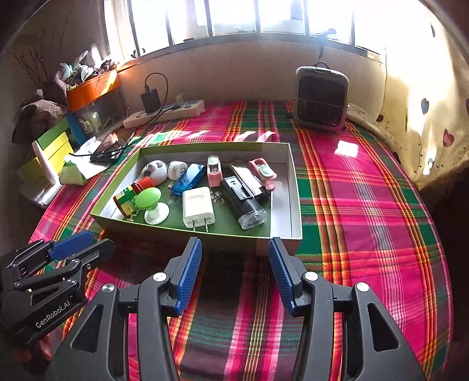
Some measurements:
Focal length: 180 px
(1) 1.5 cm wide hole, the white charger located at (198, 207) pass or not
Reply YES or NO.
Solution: NO
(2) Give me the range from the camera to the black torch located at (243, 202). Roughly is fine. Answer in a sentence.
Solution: The distance between the lens and the black torch located at (243, 202) is 18 cm.
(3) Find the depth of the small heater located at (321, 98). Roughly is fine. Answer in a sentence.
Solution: The small heater located at (321, 98) has a depth from the camera of 28 cm.
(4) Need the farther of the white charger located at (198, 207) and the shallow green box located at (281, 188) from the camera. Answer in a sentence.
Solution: Between the shallow green box located at (281, 188) and the white charger located at (198, 207), the one that lies farther from the camera is the shallow green box.
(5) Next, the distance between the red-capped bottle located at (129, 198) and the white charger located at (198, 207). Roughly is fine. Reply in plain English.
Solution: Straight-line distance, the red-capped bottle located at (129, 198) to the white charger located at (198, 207): 9 cm.
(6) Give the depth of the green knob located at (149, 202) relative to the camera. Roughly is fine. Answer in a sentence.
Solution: In this image, the depth of the green knob located at (149, 202) is roughly 18 cm.
